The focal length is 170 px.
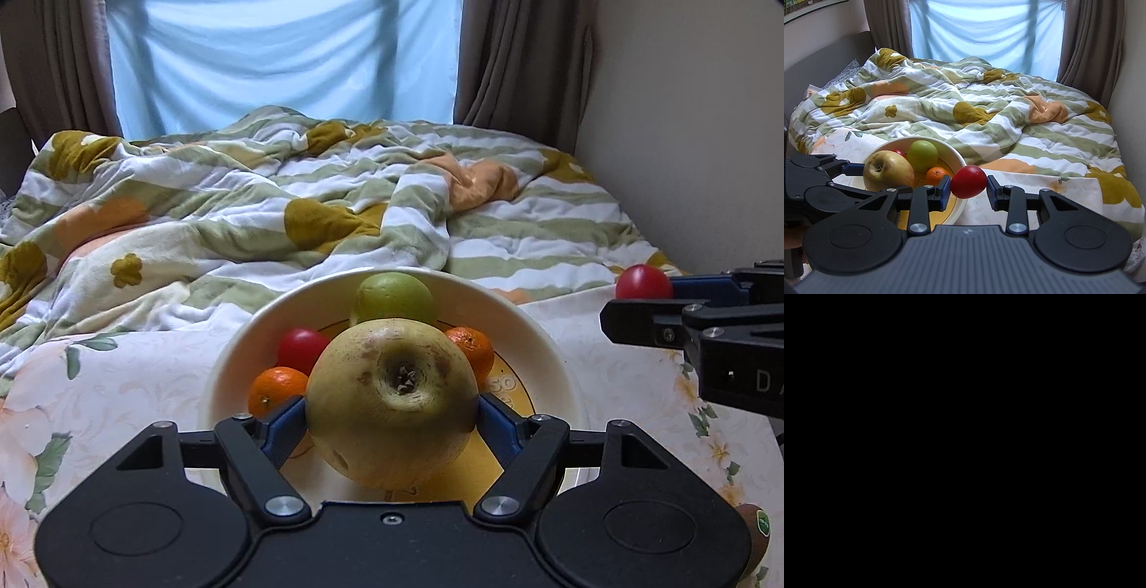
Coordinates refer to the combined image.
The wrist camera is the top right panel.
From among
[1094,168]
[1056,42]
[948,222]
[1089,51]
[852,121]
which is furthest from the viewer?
[1056,42]

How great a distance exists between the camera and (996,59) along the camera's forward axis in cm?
125.5

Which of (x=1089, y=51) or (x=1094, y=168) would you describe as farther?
(x=1089, y=51)

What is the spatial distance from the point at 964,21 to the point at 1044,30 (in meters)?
0.631

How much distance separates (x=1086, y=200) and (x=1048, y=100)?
664 mm

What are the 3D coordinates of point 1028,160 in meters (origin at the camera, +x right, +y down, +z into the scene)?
(0.192, 0.067, 0.498)

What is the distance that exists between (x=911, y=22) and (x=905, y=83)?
76.9cm

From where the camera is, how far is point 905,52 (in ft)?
4.258

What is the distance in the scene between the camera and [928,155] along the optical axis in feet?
0.818

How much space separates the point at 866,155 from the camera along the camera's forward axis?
1.010 feet

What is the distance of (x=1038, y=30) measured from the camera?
989mm

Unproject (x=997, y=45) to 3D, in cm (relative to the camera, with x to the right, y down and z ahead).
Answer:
(24.5, -74.5, 117.9)

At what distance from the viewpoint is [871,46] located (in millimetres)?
1267

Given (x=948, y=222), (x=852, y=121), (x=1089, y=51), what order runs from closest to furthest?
(x=948, y=222) → (x=852, y=121) → (x=1089, y=51)

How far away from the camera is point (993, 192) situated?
0.108m

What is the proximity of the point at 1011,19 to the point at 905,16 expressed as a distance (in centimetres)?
84.2

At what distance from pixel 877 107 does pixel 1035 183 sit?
730mm

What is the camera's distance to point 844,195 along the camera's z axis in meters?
0.114

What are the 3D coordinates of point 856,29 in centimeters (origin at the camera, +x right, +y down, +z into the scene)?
(-103.7, -102.4, 107.7)

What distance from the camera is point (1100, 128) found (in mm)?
598

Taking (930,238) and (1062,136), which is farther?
(1062,136)

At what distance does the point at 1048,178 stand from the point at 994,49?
123.3cm
